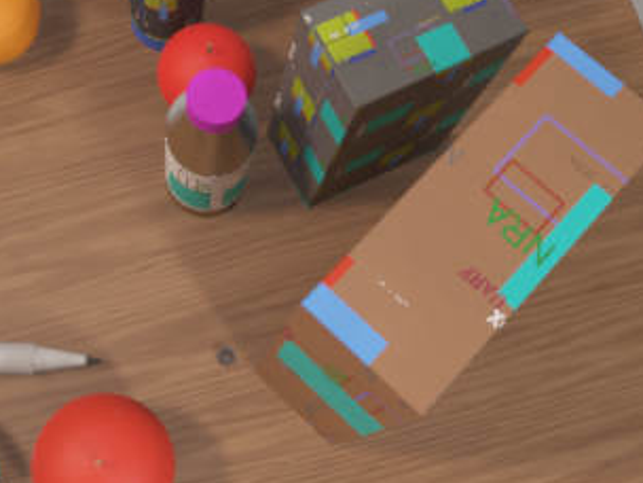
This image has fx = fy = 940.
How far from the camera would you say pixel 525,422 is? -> The camera is 581 mm from pixel 525,422.
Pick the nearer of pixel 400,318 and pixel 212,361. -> That would be pixel 400,318.
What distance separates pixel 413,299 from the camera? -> Close to 378 mm.
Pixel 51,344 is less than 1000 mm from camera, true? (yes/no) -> yes
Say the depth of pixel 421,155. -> Its depth is about 615 mm.
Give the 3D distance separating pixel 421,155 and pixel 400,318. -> About 256 mm.
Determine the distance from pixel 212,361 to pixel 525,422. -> They're about 187 mm apart.
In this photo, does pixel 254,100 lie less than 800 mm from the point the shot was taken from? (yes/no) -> yes
